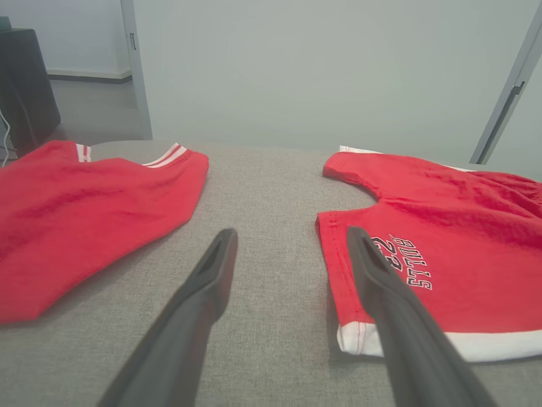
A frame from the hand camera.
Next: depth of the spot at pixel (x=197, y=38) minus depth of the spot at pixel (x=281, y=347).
It's 0.437 meters farther away.
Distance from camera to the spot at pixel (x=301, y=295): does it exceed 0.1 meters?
Yep.
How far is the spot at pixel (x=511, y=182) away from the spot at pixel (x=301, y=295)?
Around 0.328 meters, point to point.
